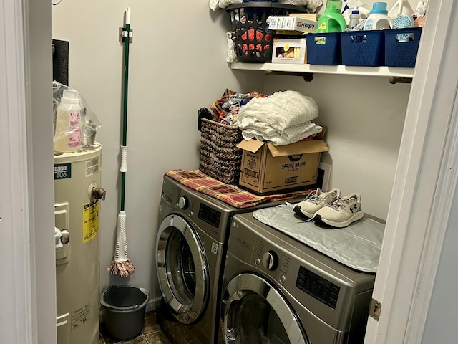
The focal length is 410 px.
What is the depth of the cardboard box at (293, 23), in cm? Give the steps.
Edge pixels: (268, 22), (317, 26)
Real size ≈ 23.2 cm
Size in the image = sqrt((317 - 268)^2 + (26 - 22)^2) = 49 px
Depth = focal length * real size / size in the image = 410 * 23.2 / 49 = 194.1 cm
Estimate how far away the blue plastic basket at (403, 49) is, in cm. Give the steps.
Edge pixels: (403, 28), (403, 67)
Real size ≈ 14.4 cm
Size in the image = 67 - 28 = 39 px
Depth = focal length * real size / size in the image = 410 * 14.4 / 39 = 151.4 cm
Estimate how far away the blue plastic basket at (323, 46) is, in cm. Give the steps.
Edge pixels: (306, 49), (341, 49)
Real size ≈ 15.4 cm
Size in the image = 341 - 306 = 35 px
Depth = focal length * real size / size in the image = 410 * 15.4 / 35 = 180.4 cm
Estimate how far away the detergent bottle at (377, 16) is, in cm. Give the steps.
Edge pixels: (364, 24), (392, 24)
Real size ≈ 10.9 cm
Size in the image = 392 - 364 = 28 px
Depth = focal length * real size / size in the image = 410 * 10.9 / 28 = 159.6 cm
